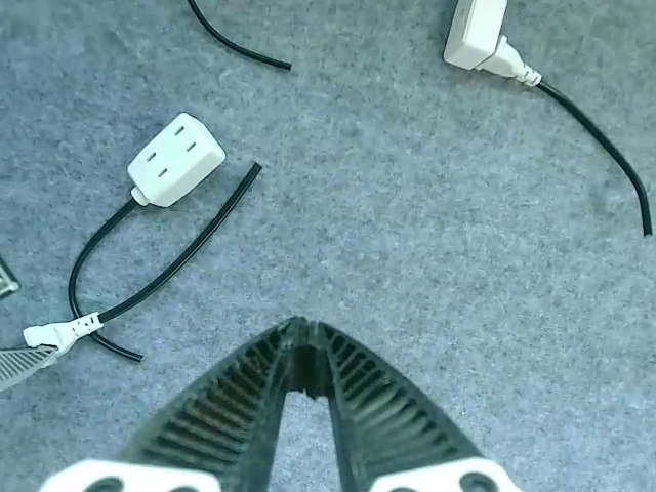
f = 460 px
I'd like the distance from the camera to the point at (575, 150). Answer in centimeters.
29.7 centimeters.

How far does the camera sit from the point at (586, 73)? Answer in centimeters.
29.8 centimeters.

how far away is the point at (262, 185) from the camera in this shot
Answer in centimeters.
28.1 centimeters.

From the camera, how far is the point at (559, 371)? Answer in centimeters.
29.7 centimeters.

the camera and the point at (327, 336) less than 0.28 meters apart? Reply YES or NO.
YES.

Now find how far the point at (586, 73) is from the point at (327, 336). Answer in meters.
0.276 meters.

